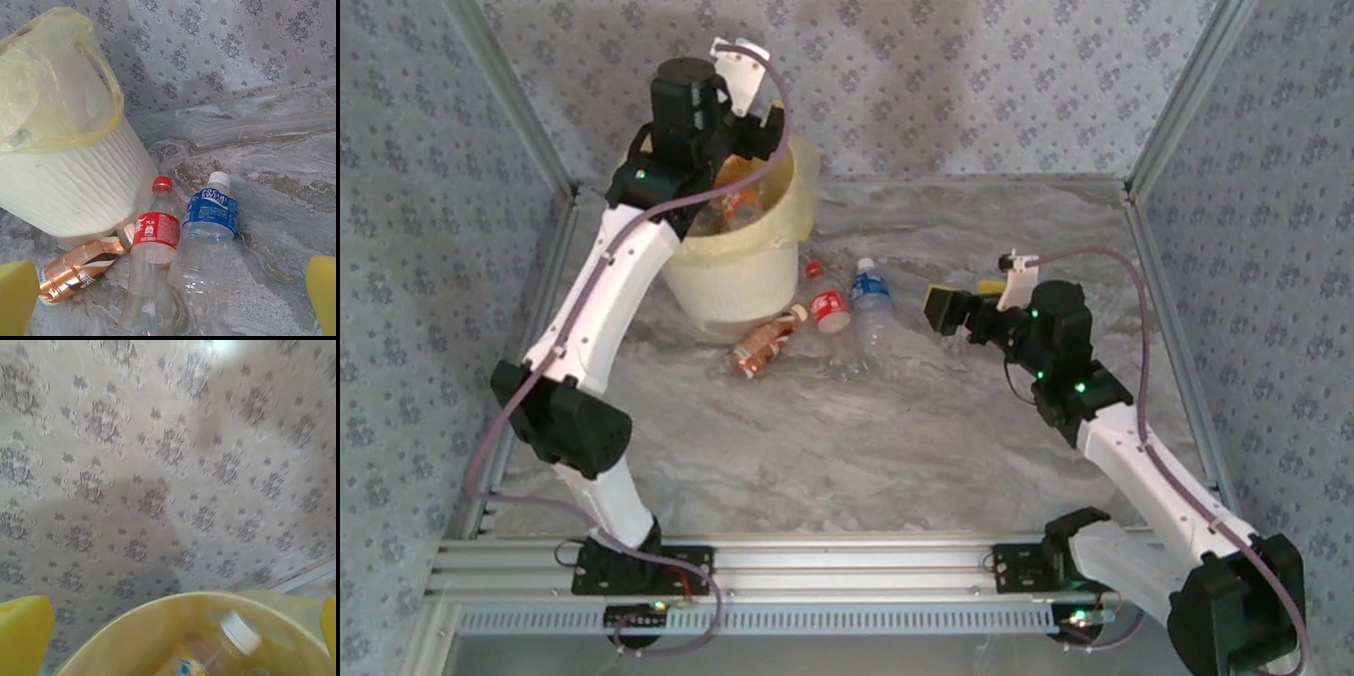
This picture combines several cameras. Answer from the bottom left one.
Question: What distance is the white cap seen at (x=238, y=634) from the camera at? Answer in inches. Answer in a sentence.
Answer: Its depth is about 9.7 in.

Question: Could you work out how far sideways the hand needs to shift to line up with the white cap seen at (x=238, y=634)? Answer in inches. Tell me briefly.
Answer: Maybe 1.9 in to the right.

Question: wrist view, fingers at the white cap seen at (x=238, y=634), up or down? Answer in a sentence.
Answer: The gripper should go down.

